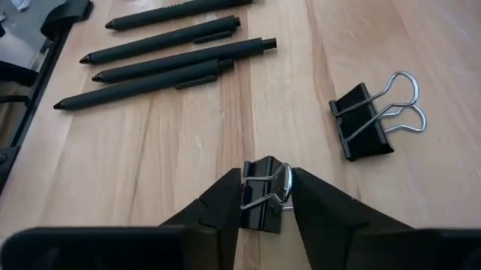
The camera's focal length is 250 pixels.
Input: Compute the lateral displacement of the small black binder clip at pixel column 263, row 202 from the center of the fingertips.
Output: 1 millimetre left
Input: How much up or down, in gripper terms, separates the jaws' aim from the small black binder clip at pixel column 263, row 202?
Output: 9 millimetres down
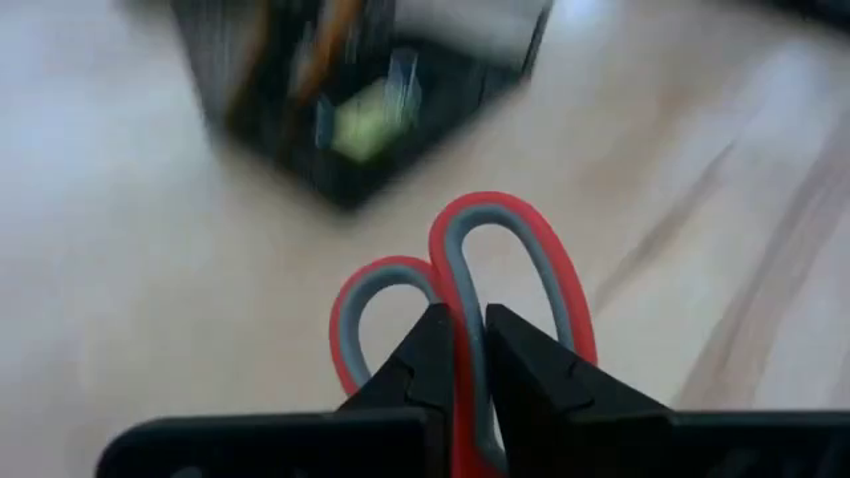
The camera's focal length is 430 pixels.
Input: Compute the lateral displacement of the red-handled scissors at pixel column 511, row 267 from the center of the fingertips.
Output: 28 millimetres right
